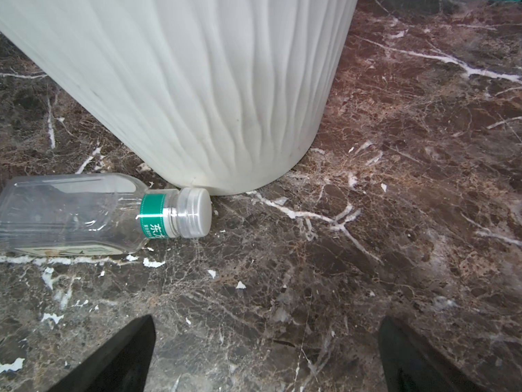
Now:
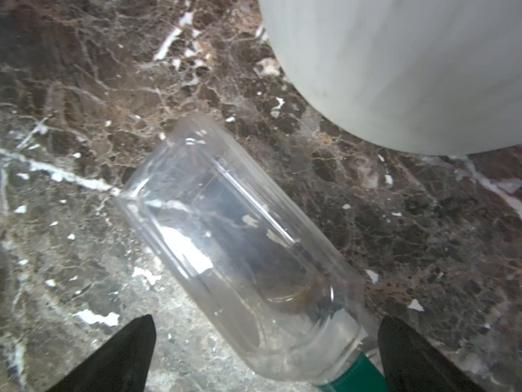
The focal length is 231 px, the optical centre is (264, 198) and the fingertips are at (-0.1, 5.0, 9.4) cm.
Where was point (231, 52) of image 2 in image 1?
[122, 163]
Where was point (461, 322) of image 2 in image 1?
[269, 288]
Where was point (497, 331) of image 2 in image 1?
[291, 288]
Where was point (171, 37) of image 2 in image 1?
[87, 161]
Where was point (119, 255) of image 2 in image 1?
[32, 308]
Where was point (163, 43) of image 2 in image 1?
[81, 165]
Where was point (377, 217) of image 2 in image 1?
[211, 236]
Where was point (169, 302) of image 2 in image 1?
[68, 334]
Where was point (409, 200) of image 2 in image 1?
[229, 221]
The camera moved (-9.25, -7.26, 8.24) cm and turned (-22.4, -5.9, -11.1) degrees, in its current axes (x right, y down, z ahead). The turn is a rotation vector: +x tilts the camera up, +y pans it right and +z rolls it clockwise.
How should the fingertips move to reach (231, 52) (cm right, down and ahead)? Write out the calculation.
In image 1: (122, 163)
Lens distortion: small
With the camera's turn undone = (122, 163) rotated by (22.4, 5.9, 11.1) degrees = (151, 35)
Parallax in x = 151 - 231 = -80 px
Pixels from centre = 151 - 264 = -113 px
Depth = (focal length × move right - pixels from centre × move ahead) / parallax = (231 × (-9.25) - (-113) × 8.24) / (-80) = (-2136.75 - (-931.12)) / (-80) = -1205.63 / (-80) = 15.1 cm
Right of the camera ≈ -2.2 cm
Down from the camera ≈ -9.0 cm
From the fingertips = (right, down, depth) - fingertips = (-2.2, -9.0, 15.1) - (-0.1, 5.0, 9.4) = (-2.1, -14.0, 5.7) cm
Would the fingertips close on that exact spot? no
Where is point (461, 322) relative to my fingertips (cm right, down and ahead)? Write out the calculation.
In image 1: (269, 288)
Lens distortion: small
With the camera's turn undone = (269, 288) rotated by (22.4, 5.9, 11.1) degrees = (284, 196)
Parallax in x = 284 - 461 = -177 px
Pixels from centre = 284 - 264 = 20 px
Depth = (focal length × move right - pixels from centre × move ahead) / parallax = (231 × (-9.25) - 20 × 8.24) / (-177) = (-2136.75 - 164.8) / (-177) = -2301.55 / (-177) = 13.0 cm
Right of the camera ≈ 11.1 cm
Down from the camera ≈ 6.5 cm
From the fingertips = (right, down, depth) - fingertips = (11.1, 6.5, 13.0) - (-0.1, 5.0, 9.4) = (11.2, 1.5, 3.6) cm
Would the fingertips close on that exact spot? no
